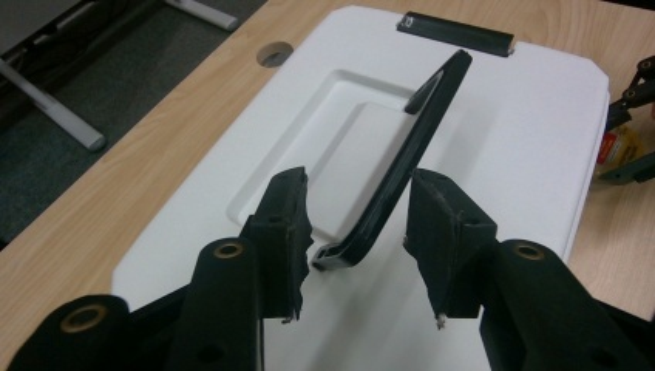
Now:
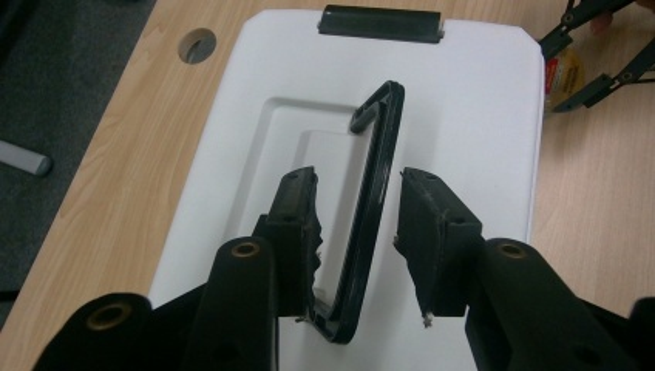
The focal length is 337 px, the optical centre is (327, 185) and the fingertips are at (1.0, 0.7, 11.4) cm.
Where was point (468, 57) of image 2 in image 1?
[534, 74]
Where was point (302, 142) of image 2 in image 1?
[353, 113]
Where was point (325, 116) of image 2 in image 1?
[383, 96]
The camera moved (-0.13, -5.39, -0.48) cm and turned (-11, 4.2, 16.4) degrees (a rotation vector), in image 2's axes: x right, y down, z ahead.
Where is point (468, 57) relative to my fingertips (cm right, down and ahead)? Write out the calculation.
Match in image 1: (534, 74)
Lens distortion: small
Corrected for the turn = (534, 74) rotated by (11, -4.2, -16.4) degrees = (470, -53)
Disparity in y = -53 - 57 = -110 px
Pixels from centre = -53 - 185 = -238 px
Depth = (focal length * move down - pixels from centre * move ahead) / disparity = (337 * (-5.39) - (-238) * (-0.48)) / (-110) = (-1816.43 - 114.24) / (-110) = -1930.67 / (-110) = 17.6 cm
Right of the camera = (x - centre x) * depth / focal length = (468 - 327) * 17.6 / 337 = 7.4 cm
Down from the camera = (y - centre y) * depth / focal length = (57 - 185) * 17.6 / 337 = -6.7 cm
Offset = (right, down, depth) - fingertips = (7.4, -6.7, 17.6) - (1.0, 0.7, 11.4) = (6.4, -7.4, 6.2) cm
Between the fingers? no
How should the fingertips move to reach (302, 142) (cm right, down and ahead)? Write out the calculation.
Match in image 1: (353, 113)
Lens distortion: small
Corrected for the turn = (353, 113) rotated by (11, -4.2, -16.4) degrees = (297, 41)
Disparity in y = 41 - 142 = -101 px
Pixels from centre = 41 - 185 = -144 px
Depth = (focal length * move down - pixels from centre * move ahead) / disparity = (337 * (-5.39) - (-144) * (-0.48)) / (-101) = (-1816.43 - 69.12) / (-101) = -1885.55 / (-101) = 18.7 cm
Right of the camera = (x - centre x) * depth / focal length = (302 - 327) * 18.7 / 337 = -1.4 cm
Down from the camera = (y - centre y) * depth / focal length = (142 - 185) * 18.7 / 337 = -2.4 cm
Offset = (right, down, depth) - fingertips = (-1.4, -2.4, 18.7) - (1.0, 0.7, 11.4) = (-2.4, -3.1, 7.3) cm
Between the fingers? no
